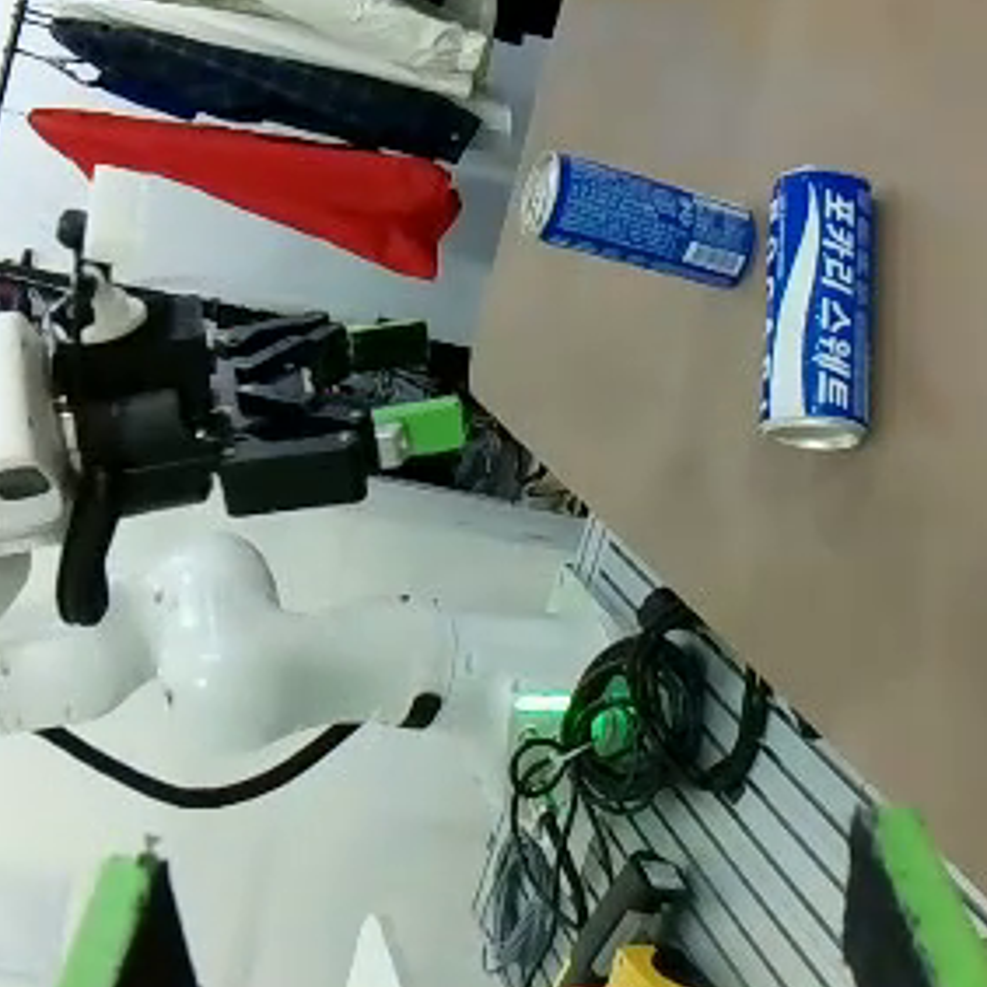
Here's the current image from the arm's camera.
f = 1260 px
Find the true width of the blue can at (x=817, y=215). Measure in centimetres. Best guess: 5.1 cm.
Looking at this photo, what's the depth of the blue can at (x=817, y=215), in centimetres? I'd say 59.4 cm.
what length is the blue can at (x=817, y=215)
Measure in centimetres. I'd put the blue can at (x=817, y=215) at 13.7 cm.
